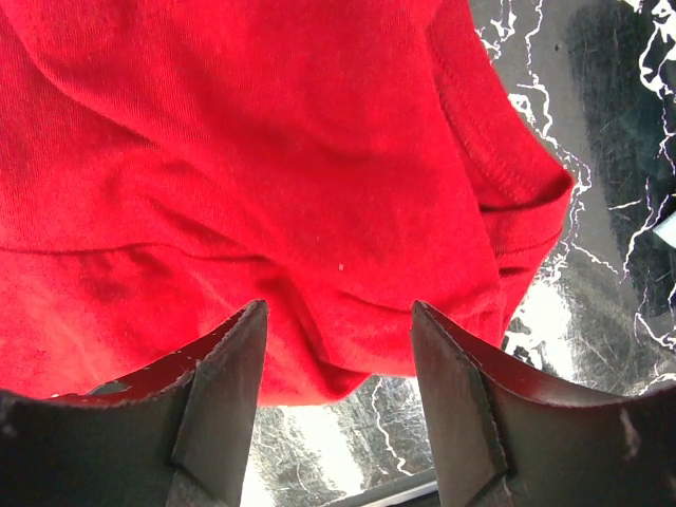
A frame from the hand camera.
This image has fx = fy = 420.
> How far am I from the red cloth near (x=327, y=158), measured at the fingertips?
Approx. 5.6cm
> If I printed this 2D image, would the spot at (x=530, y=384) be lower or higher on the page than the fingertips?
Lower
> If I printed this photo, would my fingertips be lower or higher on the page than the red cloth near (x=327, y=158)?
Lower
